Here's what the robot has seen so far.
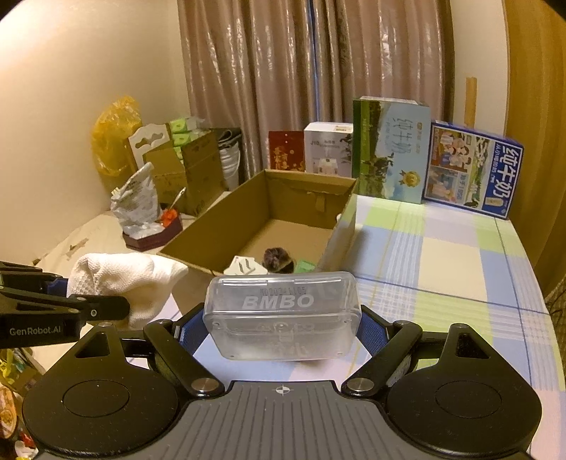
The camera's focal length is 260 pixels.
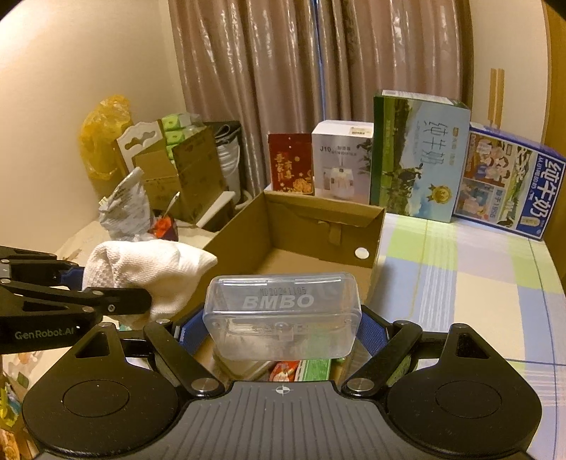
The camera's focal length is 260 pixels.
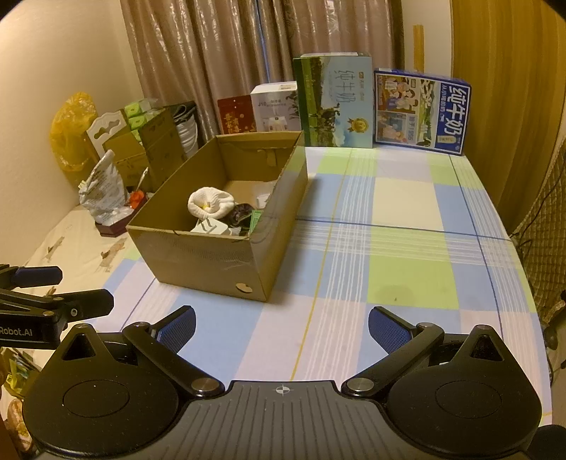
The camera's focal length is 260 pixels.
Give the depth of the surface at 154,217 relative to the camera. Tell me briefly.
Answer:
Close to 0.408 m.
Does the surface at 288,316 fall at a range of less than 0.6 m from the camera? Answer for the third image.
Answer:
yes
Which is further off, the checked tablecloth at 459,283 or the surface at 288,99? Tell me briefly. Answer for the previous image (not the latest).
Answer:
Looks like the surface at 288,99.
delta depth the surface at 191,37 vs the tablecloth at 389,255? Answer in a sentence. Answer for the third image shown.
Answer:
The surface at 191,37 sits 0.806 m further back.
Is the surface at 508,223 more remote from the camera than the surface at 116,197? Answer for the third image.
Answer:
no
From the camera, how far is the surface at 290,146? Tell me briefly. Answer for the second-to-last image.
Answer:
0.581 m, roughly.
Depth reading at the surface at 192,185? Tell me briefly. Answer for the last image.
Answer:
Looks like 0.510 m.
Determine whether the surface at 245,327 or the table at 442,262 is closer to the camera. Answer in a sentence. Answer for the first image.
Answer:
The surface at 245,327 is closest.
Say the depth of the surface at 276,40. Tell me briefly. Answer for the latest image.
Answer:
1.198 m or so.
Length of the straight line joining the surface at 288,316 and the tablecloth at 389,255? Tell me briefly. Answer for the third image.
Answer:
Estimated: 0.196 m.
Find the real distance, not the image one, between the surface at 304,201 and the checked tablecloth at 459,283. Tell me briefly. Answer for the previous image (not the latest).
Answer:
Roughly 0.315 m in a straight line.
